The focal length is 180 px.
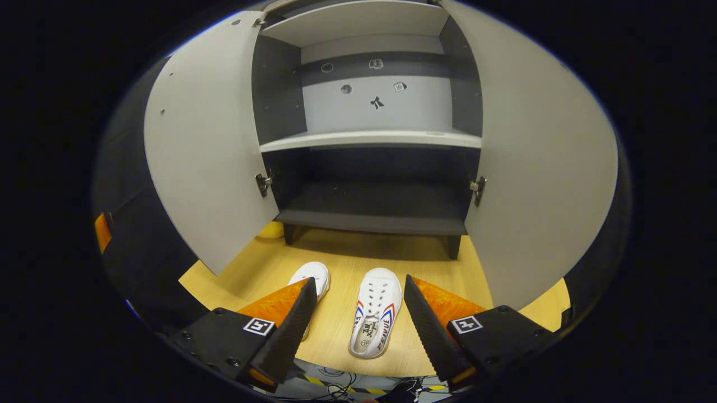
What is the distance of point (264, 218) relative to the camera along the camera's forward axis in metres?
0.386

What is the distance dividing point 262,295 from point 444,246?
18.99 inches

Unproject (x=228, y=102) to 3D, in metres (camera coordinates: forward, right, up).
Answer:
(0.225, -0.266, 0.240)

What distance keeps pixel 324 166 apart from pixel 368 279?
45.3 cm

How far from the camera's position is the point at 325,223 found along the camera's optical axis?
15.27 inches

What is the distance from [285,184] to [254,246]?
0.789 ft

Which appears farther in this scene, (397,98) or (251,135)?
(397,98)

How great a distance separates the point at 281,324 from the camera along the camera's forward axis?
0.071m

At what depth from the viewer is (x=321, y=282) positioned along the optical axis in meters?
0.317

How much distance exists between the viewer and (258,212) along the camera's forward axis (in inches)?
14.40

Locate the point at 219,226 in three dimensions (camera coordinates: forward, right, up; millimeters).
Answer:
(261, -266, -45)

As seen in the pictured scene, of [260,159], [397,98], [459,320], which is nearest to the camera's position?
[459,320]

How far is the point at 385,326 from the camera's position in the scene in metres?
0.219

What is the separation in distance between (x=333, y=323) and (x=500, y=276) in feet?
0.952

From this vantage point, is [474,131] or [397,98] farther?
[397,98]

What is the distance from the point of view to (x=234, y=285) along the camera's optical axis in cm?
32.1

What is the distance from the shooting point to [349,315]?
10.60 inches

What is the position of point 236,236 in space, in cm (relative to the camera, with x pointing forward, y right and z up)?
(30.1, -25.5, -7.3)

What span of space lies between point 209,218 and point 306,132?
40.9cm

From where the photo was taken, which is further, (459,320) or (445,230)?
(445,230)

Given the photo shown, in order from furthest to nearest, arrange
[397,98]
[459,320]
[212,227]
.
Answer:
[397,98]
[212,227]
[459,320]

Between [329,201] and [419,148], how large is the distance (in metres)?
0.331

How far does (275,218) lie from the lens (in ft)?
1.385
